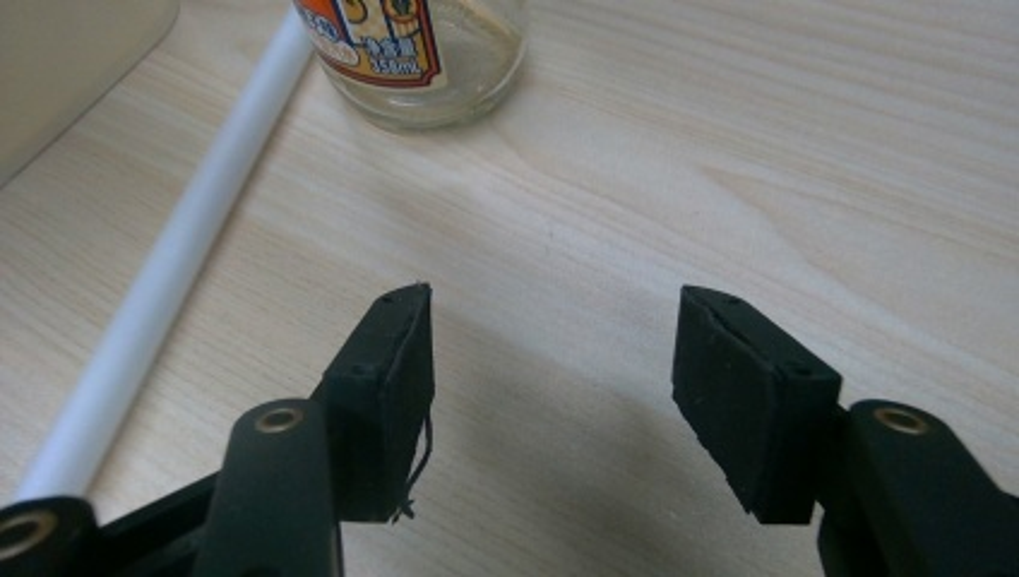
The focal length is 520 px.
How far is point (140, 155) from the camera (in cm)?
15.8
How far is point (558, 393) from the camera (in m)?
0.121
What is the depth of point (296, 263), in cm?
13.9
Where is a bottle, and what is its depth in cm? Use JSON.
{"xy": [419, 56], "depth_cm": 12.5}
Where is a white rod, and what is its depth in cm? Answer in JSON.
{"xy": [68, 460], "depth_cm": 11.5}
